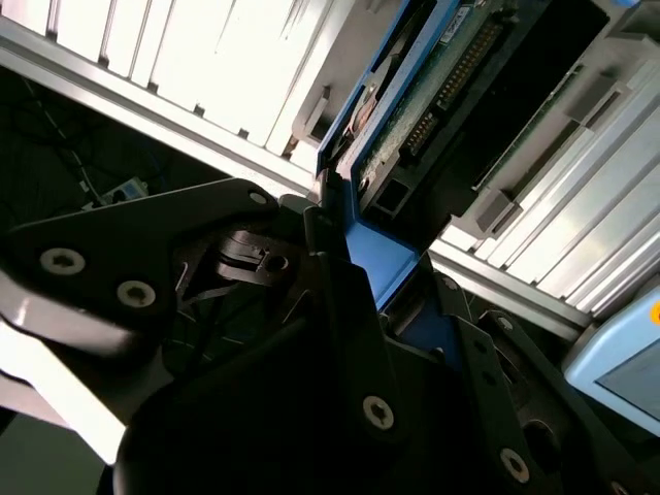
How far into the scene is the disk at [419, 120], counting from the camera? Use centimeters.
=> 11.7 cm or so.
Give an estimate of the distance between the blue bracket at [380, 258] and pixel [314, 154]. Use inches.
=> Approximately 9.4 in.
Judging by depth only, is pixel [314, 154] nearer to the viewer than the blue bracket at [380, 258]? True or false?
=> false
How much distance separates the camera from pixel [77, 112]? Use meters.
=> I'd say 1.147 m.
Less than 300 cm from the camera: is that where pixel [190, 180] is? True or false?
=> true
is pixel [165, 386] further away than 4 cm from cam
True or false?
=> true
